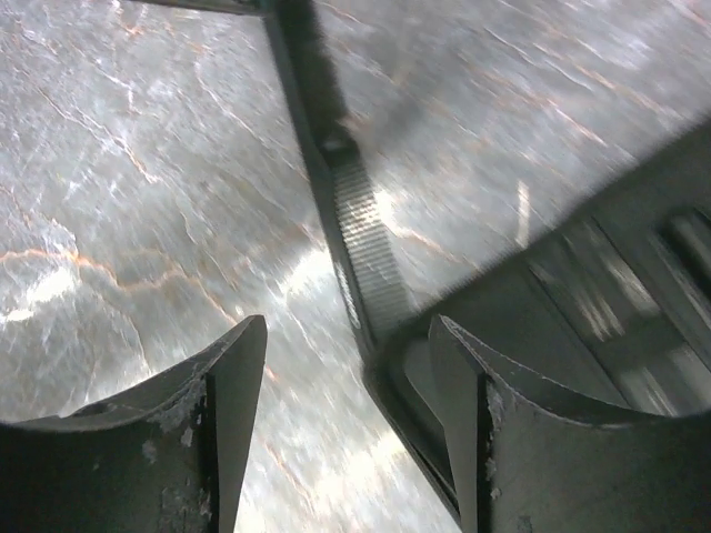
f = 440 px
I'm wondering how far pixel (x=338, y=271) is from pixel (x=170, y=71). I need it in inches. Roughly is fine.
That's roughly 5 in.
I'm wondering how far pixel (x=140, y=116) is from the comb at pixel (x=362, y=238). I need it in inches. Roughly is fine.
That's roughly 5 in.
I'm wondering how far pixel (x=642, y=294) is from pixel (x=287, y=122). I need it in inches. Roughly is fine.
That's roughly 7 in.
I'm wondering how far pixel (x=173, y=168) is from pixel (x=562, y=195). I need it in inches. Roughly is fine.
That's roughly 8 in.
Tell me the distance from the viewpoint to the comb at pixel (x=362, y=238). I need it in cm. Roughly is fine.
Roughly 21 cm from the viewpoint.
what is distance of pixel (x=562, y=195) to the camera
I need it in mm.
Somewhere near 187 mm.
